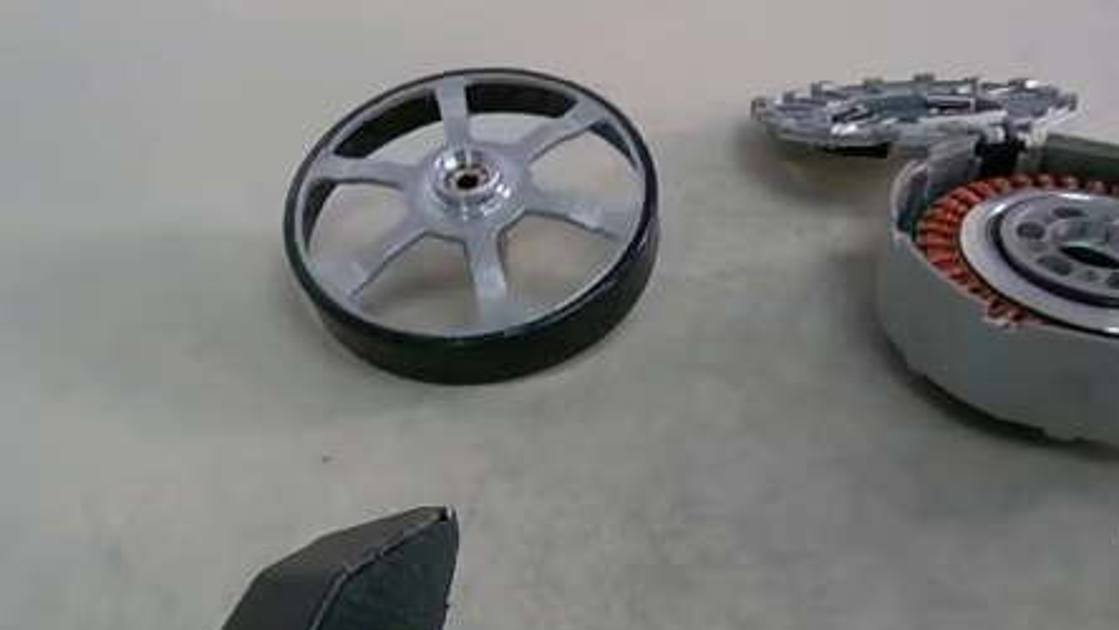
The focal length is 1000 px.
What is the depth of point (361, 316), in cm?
19.1
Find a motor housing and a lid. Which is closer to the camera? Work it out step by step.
Motor housing: at (1102, 286), depth ≈ 18.7 cm
Lid: at (898, 112), depth ≈ 25.1 cm
Depths: 18.7 < 25.1
Answer: motor housing
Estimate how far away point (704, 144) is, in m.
0.27
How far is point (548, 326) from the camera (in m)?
0.19
